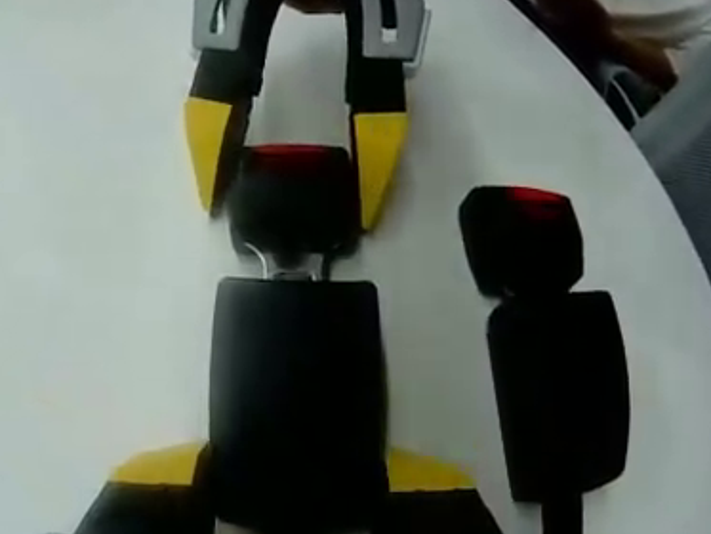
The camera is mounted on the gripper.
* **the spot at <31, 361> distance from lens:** 0.12 meters
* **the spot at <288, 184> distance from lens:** 0.15 meters
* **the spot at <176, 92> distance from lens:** 0.21 meters
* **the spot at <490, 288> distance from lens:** 0.16 meters
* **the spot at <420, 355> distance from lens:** 0.15 meters
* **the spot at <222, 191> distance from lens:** 0.17 meters
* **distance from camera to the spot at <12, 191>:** 0.16 meters
